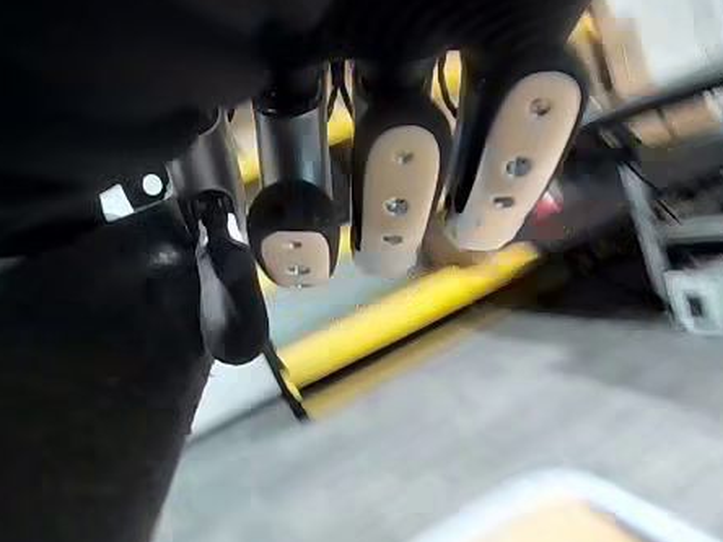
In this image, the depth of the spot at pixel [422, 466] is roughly 122.2 centimeters.
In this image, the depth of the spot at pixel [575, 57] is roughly 8.9 centimeters.
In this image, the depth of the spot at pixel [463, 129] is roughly 10.4 centimeters.
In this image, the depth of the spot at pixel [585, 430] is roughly 109.2 centimeters.
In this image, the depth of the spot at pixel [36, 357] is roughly 8.0 centimeters.
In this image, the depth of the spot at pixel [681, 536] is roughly 21.1 centimeters.
